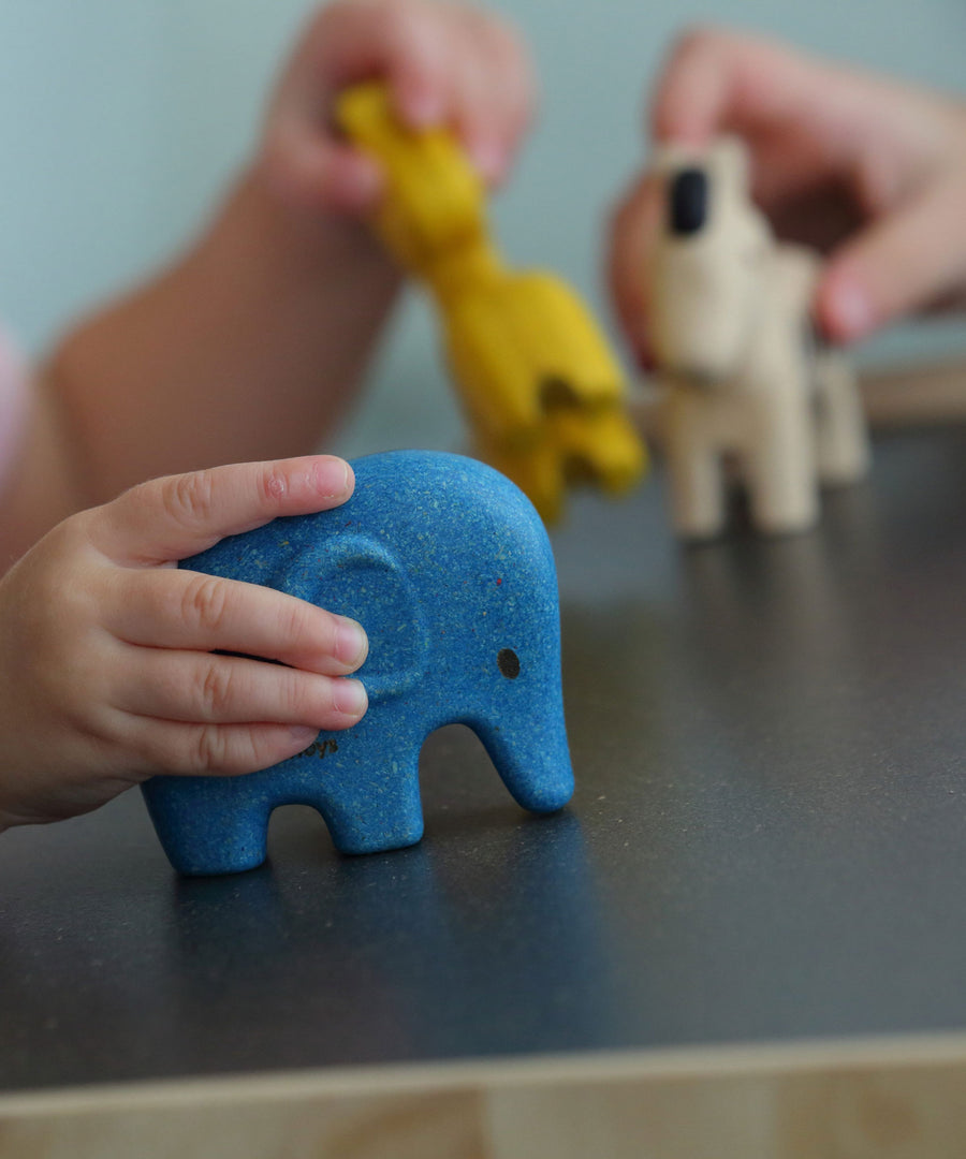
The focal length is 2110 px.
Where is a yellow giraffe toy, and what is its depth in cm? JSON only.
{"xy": [498, 319], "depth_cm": 49.0}
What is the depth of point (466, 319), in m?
0.50
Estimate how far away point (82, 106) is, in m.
0.75
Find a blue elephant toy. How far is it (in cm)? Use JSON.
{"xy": [415, 670], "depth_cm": 31.0}
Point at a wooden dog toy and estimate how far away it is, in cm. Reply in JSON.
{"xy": [744, 357], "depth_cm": 50.4}
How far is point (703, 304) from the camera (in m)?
0.48
